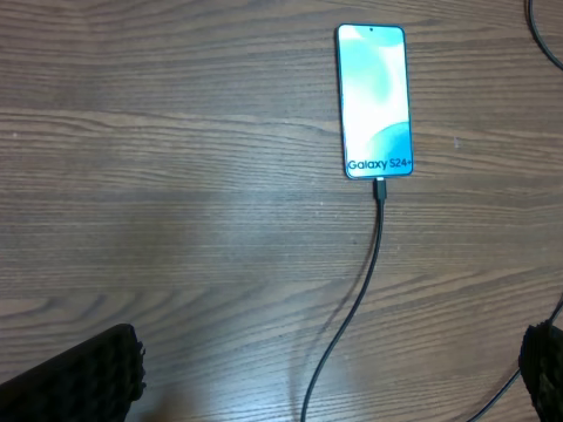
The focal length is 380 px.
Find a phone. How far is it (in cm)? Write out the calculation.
Position in the image: (373, 80)
Opposite edges: (369, 24), (379, 176)
Apparent size = sqrt((379 - 369)**2 + (176 - 24)**2) = 152 px
Actual size ~ 15.7 cm
Depth = focal length * actual size / apparent size = 380 * 15.7 / 152 = 39.2 cm
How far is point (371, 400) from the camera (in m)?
0.41
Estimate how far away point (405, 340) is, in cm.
41.6
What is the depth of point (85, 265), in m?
0.33
